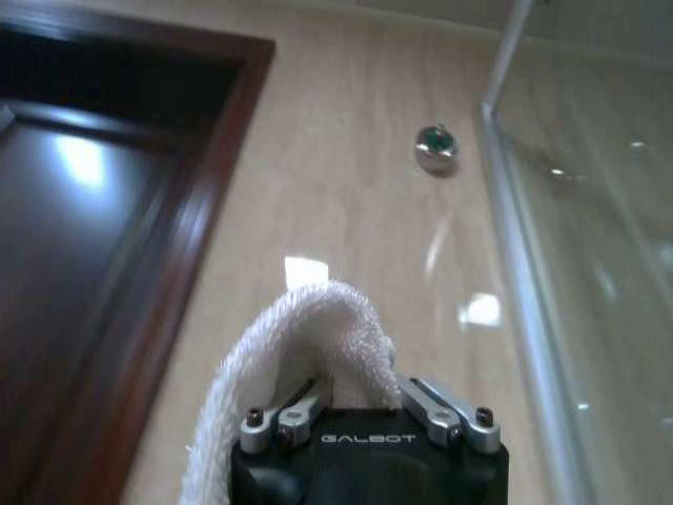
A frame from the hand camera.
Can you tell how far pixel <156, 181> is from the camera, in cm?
80.4 cm.
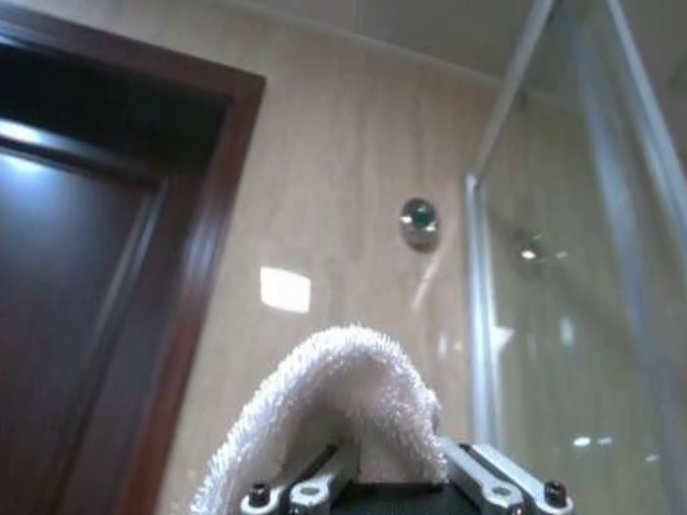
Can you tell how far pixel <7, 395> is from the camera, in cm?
82.0 cm.
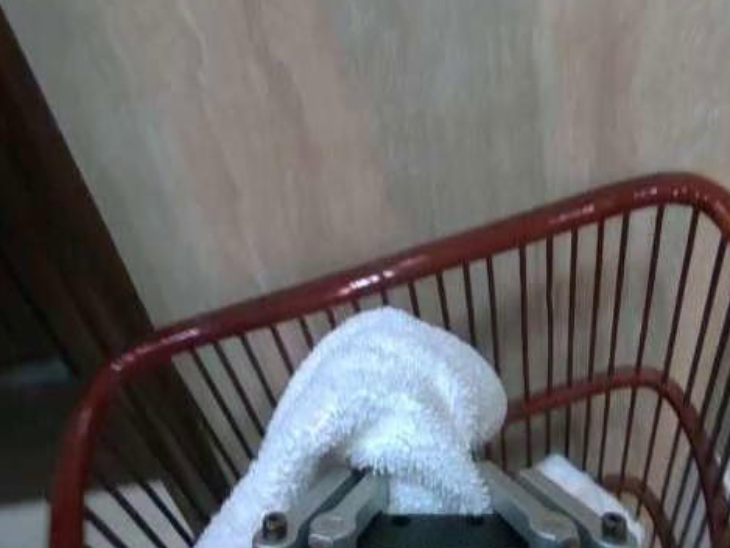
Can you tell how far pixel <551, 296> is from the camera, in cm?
36.3 cm.
